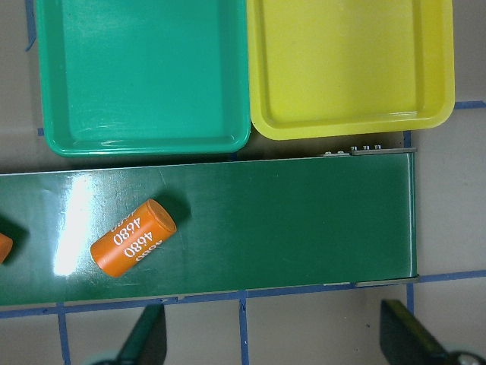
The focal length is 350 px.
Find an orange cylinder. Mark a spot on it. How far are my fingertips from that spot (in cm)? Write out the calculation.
Where the fingertips would meet: pixel (270, 309), depth ≈ 16.0 cm
Orange cylinder: pixel (149, 226), depth ≈ 37.1 cm
Ahead = object depth - fingertip depth = 37.1 - 16.0 = 21.1 cm
Right of the fingertips ≈ -11.2 cm
Down from the fingertips ≈ -1.2 cm
Distance = √(ahead² + right² + down²) = √(21.1² + (-11.2)² + (-1.2)²) = 23.9 cm
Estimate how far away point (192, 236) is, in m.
0.40
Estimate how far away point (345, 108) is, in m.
0.47
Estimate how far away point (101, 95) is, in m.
0.45
